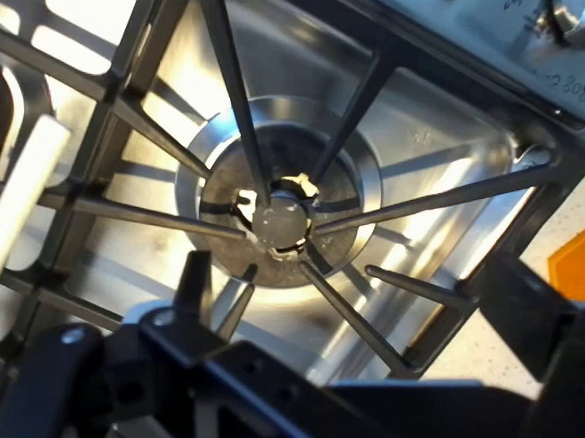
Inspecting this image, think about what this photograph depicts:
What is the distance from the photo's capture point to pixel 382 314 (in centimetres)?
41.4

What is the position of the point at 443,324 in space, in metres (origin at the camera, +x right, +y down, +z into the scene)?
(0.109, 0.077, 0.376)

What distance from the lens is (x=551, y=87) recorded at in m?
0.308

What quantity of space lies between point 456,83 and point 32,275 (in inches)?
12.24

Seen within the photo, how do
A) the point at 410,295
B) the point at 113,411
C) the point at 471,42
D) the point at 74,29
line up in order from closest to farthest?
the point at 113,411
the point at 471,42
the point at 74,29
the point at 410,295

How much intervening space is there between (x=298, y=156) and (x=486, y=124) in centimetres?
12.9

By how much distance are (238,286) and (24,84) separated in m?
0.214

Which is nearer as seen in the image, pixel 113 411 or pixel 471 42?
pixel 113 411

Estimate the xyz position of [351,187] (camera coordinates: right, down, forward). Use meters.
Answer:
(0.041, -0.022, 0.363)

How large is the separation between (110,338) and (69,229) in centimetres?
25.0

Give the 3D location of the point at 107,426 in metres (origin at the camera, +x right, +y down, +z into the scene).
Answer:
(-0.042, 0.047, 0.111)

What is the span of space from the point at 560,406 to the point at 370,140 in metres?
0.304

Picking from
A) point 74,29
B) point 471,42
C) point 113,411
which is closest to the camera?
point 113,411

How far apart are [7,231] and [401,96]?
0.276 metres

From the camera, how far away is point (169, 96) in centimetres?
34.5

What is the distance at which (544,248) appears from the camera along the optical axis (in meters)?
0.385

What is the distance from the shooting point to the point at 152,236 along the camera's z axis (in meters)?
0.398

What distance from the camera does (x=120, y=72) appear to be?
302 mm

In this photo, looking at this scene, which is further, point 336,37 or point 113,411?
point 336,37

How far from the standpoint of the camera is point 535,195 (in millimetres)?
339

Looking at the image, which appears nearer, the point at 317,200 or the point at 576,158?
the point at 576,158

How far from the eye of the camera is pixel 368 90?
0.321 metres

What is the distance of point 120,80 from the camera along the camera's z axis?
0.299m
